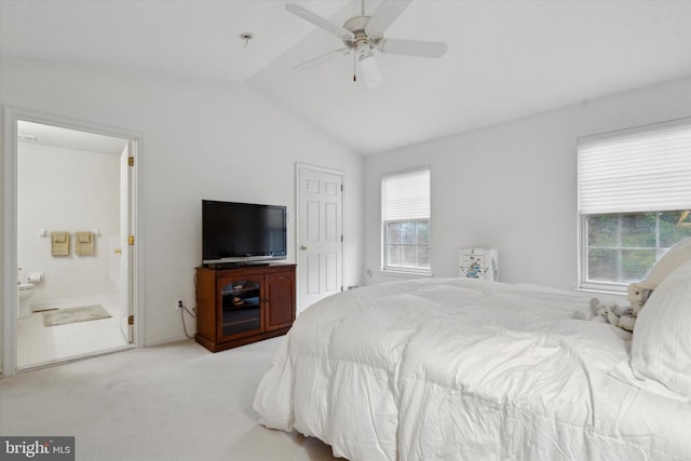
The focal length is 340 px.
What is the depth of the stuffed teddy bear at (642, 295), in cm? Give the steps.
Opposite edges: (655, 283), (634, 315)
Actual span ≈ 15.3 cm
Span in pixels = √((655 − 634)² + (315 − 283)²) = 38 px
Distance from the camera = focal length × actual span ÷ span in pixels = 340 × 15.3 ÷ 38 = 136.9 cm
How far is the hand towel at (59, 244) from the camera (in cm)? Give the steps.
Opposite edges: (60, 231), (60, 257)
Actual span ≈ 40.6 cm
Span in pixels = 257 − 231 = 26 px
Distance from the camera = focal length × actual span ÷ span in pixels = 340 × 40.6 ÷ 26 = 530.9 cm
